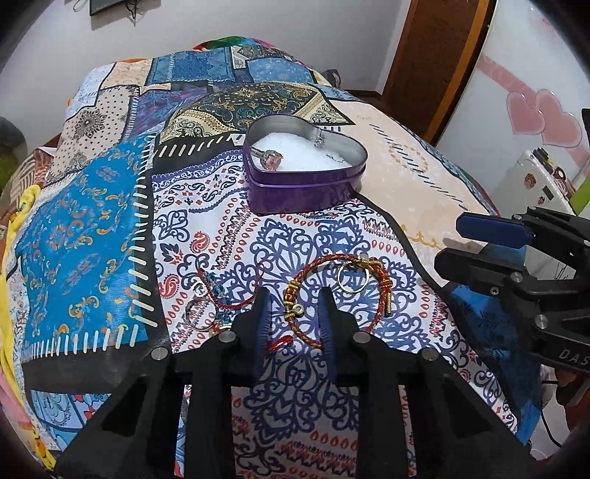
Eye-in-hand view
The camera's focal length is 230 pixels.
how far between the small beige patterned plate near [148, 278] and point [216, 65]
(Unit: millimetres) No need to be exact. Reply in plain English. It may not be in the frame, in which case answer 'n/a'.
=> n/a
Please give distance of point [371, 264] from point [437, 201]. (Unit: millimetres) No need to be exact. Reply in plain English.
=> Close to 111 millimetres.
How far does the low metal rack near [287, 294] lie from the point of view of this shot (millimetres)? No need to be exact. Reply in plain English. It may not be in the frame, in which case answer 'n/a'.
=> n/a
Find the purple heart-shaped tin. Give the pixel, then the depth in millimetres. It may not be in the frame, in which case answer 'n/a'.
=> [306, 191], 147 millimetres
